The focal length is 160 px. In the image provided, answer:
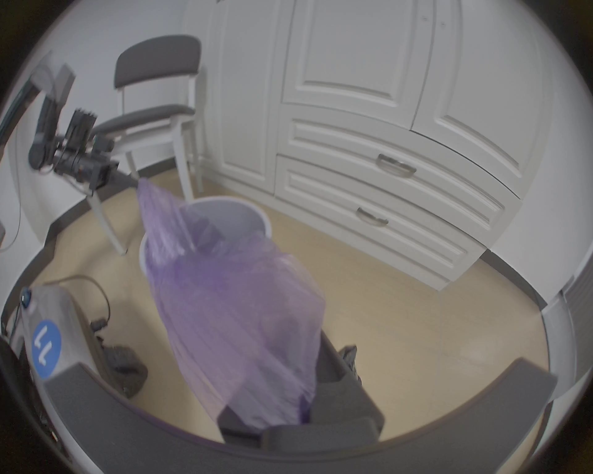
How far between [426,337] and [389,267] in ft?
0.92

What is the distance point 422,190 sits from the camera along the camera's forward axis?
1.182 ft

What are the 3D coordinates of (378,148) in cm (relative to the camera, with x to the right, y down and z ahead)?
(22.4, -24.0, 37.1)

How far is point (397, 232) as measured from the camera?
0.47 metres

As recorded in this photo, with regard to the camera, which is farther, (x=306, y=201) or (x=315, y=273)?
(x=306, y=201)

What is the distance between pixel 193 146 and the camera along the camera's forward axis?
0.61 m

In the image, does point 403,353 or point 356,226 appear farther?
point 356,226

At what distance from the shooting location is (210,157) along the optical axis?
30.30 inches

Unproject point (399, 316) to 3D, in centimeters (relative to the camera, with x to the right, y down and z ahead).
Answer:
(31.8, 24.4, 41.2)

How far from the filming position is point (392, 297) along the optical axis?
1.516ft

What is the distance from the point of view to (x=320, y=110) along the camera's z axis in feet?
1.28

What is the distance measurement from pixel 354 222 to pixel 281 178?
32.4 cm

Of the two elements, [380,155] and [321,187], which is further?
[321,187]

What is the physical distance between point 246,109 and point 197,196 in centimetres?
51.2

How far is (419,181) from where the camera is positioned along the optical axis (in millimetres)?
356

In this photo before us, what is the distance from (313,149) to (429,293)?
667 mm

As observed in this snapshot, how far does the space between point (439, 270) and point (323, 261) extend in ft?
1.40

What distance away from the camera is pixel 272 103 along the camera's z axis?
44.5 cm

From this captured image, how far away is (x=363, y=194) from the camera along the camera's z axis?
1.550 feet

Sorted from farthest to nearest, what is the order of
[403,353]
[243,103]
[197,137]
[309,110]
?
[197,137] → [243,103] → [309,110] → [403,353]

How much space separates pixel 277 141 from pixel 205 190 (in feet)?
1.74

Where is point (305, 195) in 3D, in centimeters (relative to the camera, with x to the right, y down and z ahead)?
(3.5, -16.1, 59.7)

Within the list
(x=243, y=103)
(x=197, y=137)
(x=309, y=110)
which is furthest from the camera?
(x=197, y=137)
